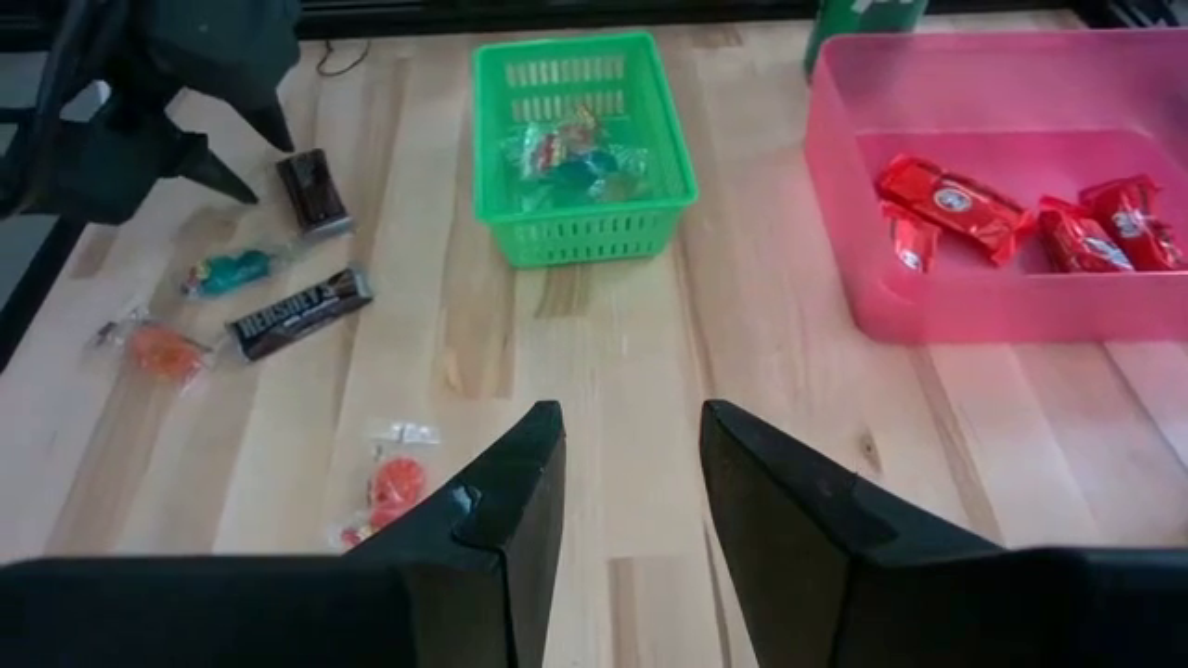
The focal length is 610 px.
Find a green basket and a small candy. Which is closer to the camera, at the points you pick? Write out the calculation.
Green basket: at (546, 75), depth ≈ 39.2 cm
Small candy: at (942, 195), depth ≈ 35.2 cm
Depths: 35.2 < 39.2
Closer: small candy
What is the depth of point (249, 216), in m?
0.379
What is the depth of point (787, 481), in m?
0.074
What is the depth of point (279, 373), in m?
0.316
